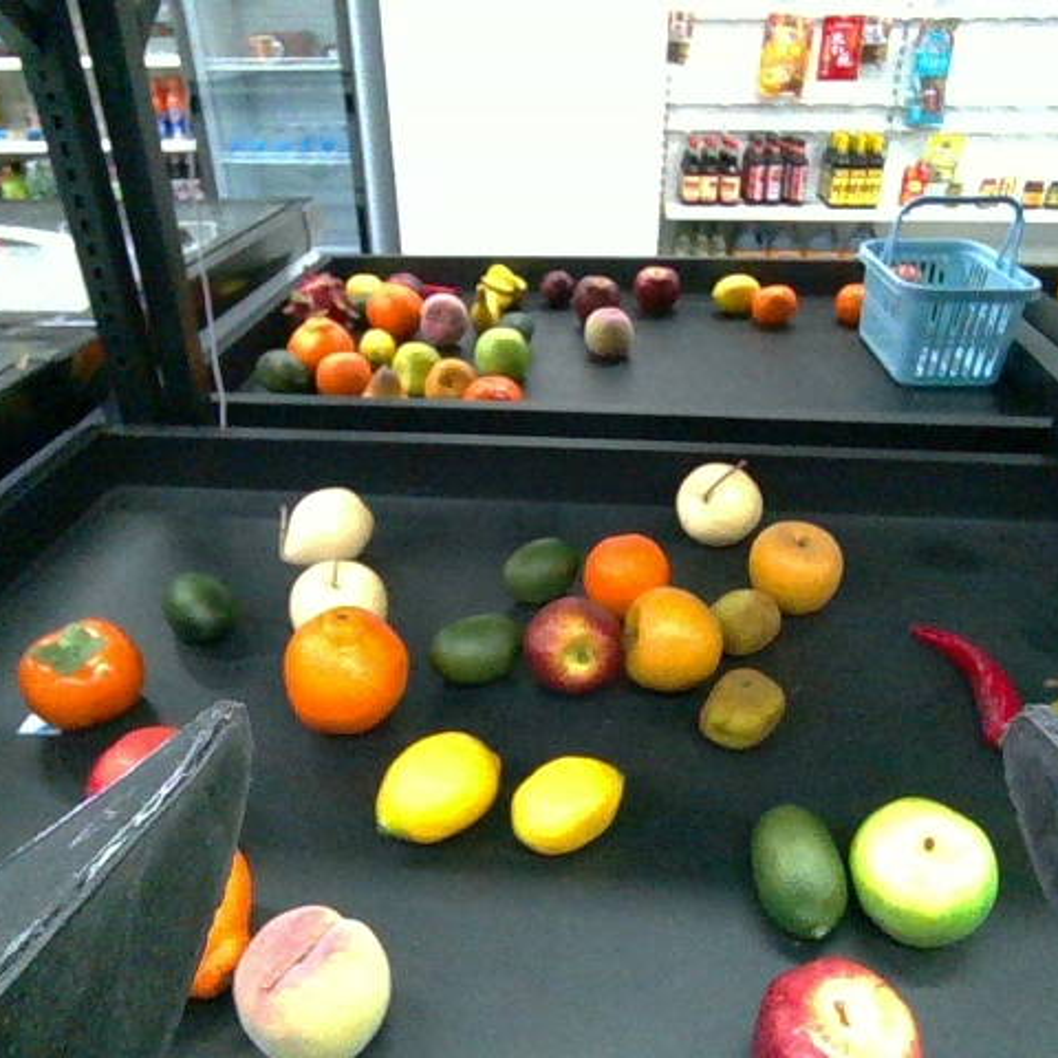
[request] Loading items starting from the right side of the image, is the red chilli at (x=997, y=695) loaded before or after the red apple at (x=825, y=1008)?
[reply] before
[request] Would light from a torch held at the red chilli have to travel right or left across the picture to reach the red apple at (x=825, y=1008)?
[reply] left
